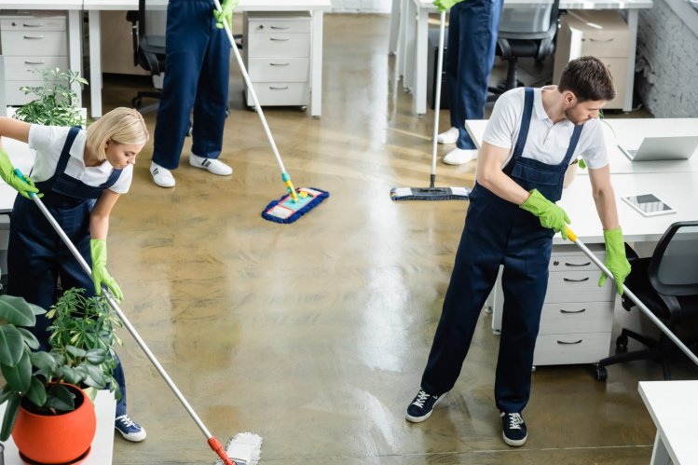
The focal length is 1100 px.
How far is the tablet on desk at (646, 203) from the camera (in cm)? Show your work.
Edge pixels: (622, 199), (675, 212)
Real size ≈ 23.1 cm
Size in the image = √((675 - 622)² + (212 - 199)²) = 55 px
Distance = focal length × real size / size in the image = 1100 × 23.1 / 55 = 462.0 cm
